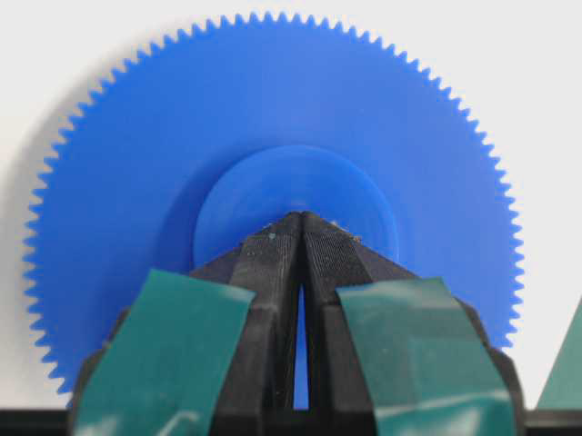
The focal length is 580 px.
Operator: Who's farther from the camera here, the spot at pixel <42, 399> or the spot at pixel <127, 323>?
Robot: The spot at pixel <42, 399> lies farther out.
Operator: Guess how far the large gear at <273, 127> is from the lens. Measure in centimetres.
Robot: 16.4 centimeters or so.
